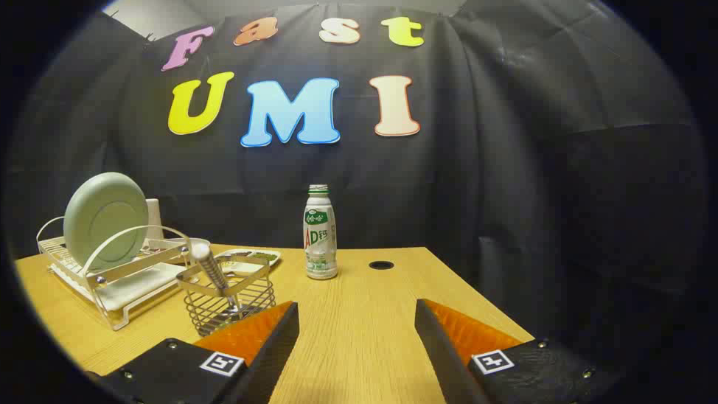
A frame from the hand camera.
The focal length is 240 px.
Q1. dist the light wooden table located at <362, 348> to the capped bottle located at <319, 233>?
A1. 25.8 cm

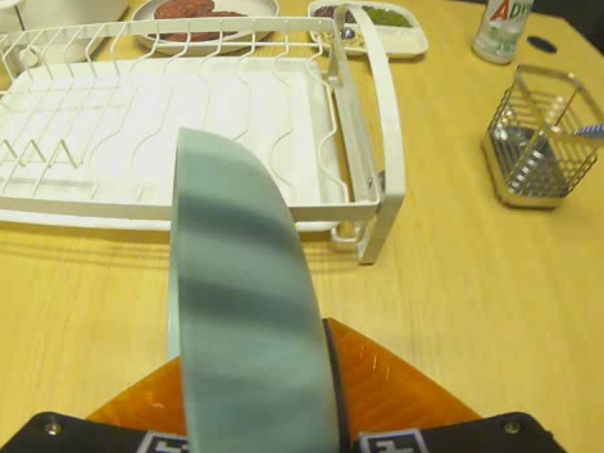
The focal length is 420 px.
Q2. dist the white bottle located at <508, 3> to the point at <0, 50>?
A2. 61.9 cm

